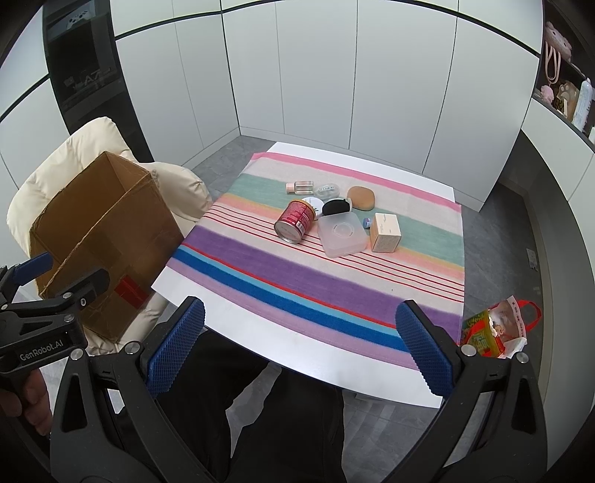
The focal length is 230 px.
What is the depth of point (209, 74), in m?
1.148
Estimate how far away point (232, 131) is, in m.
1.601
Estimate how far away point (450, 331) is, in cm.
29.6
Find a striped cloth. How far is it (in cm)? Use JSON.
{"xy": [334, 275], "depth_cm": 38.2}
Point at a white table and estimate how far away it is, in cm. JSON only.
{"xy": [282, 349], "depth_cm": 30.6}
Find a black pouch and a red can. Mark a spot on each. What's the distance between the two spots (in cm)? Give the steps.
Black pouch: pixel (336, 206), depth ≈ 43.3 cm
Red can: pixel (294, 220), depth ≈ 39.4 cm
Offset across the image ≈ 8.5 cm
Depth offset = 43.3 - 39.4 = 3.9 cm
Straight-line distance = √(offset across the image² + depth offset²) = √(8.5² + 3.9²) = 9.4 cm
